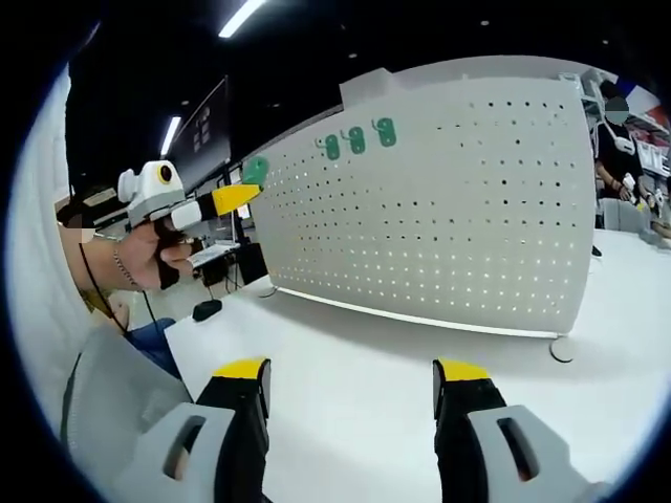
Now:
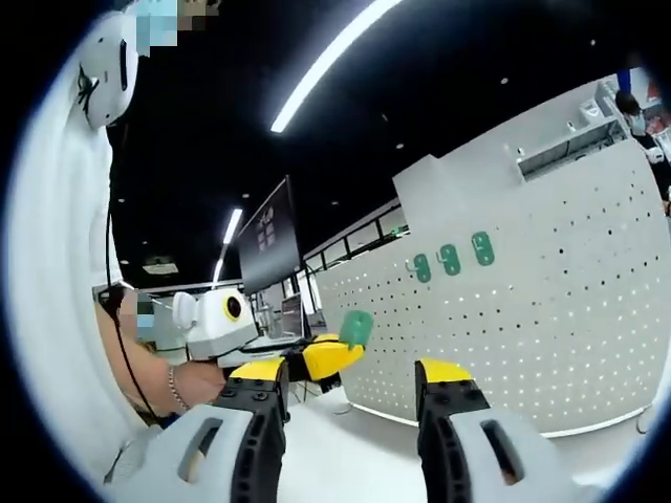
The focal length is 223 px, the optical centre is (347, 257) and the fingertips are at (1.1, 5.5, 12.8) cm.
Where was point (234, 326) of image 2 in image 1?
[165, 189]
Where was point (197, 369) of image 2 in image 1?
[136, 233]
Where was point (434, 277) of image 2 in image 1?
[342, 155]
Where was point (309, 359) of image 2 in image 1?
[217, 201]
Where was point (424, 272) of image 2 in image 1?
[333, 151]
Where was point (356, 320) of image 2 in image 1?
[256, 164]
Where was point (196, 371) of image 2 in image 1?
[135, 235]
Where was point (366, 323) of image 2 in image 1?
[263, 166]
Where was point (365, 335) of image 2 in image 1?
[262, 177]
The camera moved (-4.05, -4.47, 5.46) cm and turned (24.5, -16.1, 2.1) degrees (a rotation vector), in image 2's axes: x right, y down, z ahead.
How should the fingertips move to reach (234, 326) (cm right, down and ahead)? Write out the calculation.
In image 1: (165, 189)
Lens distortion: too large to triangulate
Depth by eye ≈ 19.5 cm
Right of the camera ≈ -11.3 cm
Down from the camera ≈ 6.9 cm
From the fingertips = (right, down, depth) − fingertips = (-11.3, 6.9, 19.5) − (1.1, 5.5, 12.8) = (-12.4, 1.4, 6.7) cm
Between the fingers? no
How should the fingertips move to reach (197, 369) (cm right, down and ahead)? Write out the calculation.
In image 1: (136, 233)
Lens distortion: too large to triangulate
Depth by eye ≈ 16.3 cm
Right of the camera ≈ -14.9 cm
Down from the camera ≈ 11.1 cm
From the fingertips = (right, down, depth) − fingertips = (-14.9, 11.1, 16.3) − (1.1, 5.5, 12.8) = (-16.0, 5.6, 3.5) cm
Between the fingers? no
